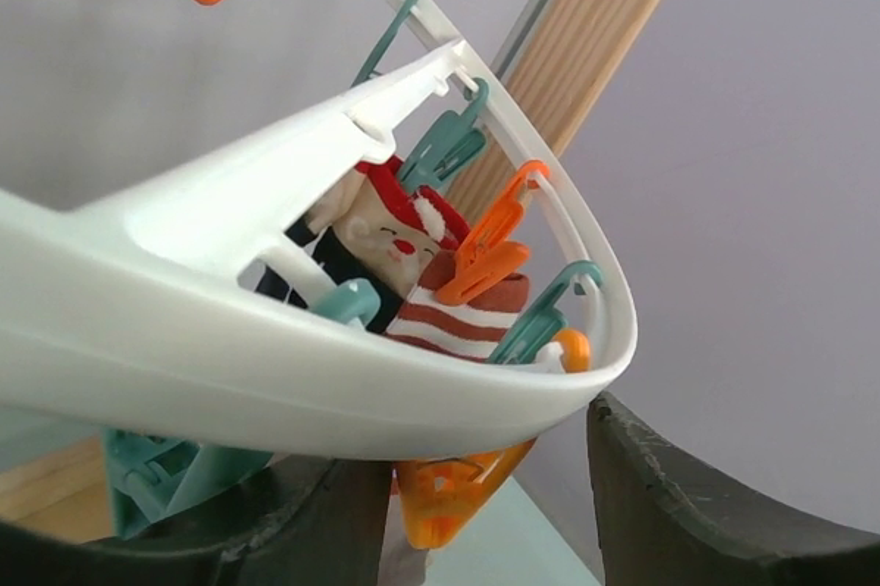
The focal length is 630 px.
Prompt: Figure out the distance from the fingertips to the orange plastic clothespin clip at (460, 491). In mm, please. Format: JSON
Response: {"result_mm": 23}

